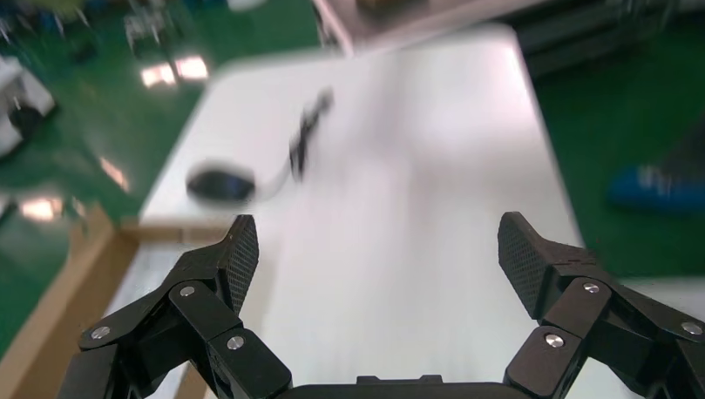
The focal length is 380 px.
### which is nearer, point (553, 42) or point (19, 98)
The closer one is point (553, 42).

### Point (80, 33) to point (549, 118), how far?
approx 342 cm

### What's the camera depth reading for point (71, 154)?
Roughly 203 cm from the viewpoint.

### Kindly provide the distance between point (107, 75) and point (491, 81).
They're about 276 cm apart.

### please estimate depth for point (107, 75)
Depth: 254 cm.

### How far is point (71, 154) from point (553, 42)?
It comes to 236 cm.

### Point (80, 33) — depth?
299 cm or so.

